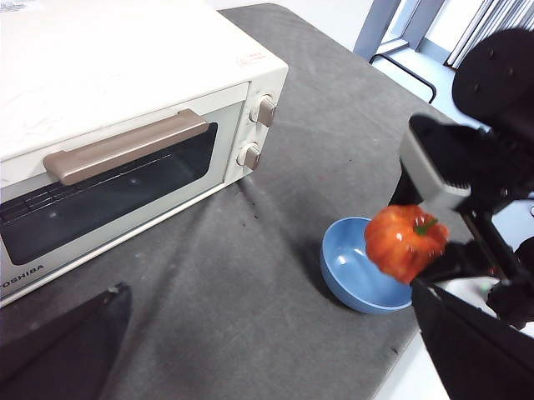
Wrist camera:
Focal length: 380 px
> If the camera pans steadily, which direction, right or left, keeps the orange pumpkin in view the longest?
right
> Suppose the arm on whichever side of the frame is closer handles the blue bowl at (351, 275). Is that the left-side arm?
no
